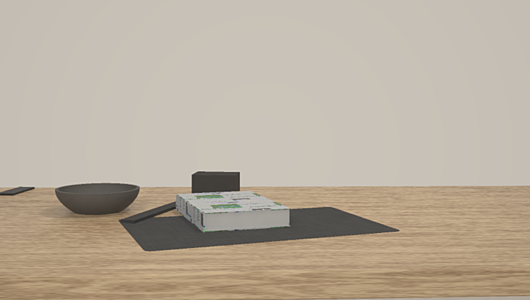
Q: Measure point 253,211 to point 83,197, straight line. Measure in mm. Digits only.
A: 254
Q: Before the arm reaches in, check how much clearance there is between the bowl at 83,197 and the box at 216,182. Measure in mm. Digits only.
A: 116
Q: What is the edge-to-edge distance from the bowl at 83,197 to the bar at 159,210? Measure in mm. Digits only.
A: 29
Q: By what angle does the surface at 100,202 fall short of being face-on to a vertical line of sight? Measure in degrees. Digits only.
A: 59
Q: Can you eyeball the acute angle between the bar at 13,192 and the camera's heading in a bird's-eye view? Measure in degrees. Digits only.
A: 5
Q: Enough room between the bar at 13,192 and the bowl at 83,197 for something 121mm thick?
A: Yes
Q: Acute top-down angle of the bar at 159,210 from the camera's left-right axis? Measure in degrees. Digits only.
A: 72
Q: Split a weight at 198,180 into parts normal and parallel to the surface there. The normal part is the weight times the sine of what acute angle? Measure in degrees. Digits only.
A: 0
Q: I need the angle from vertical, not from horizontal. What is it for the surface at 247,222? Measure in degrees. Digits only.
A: 0
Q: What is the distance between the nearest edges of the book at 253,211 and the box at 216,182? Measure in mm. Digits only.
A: 73
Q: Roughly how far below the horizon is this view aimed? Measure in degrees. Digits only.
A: 4
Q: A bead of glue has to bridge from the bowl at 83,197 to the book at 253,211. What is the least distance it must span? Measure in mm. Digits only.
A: 56
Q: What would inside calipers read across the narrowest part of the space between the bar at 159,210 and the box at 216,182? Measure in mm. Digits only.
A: 41
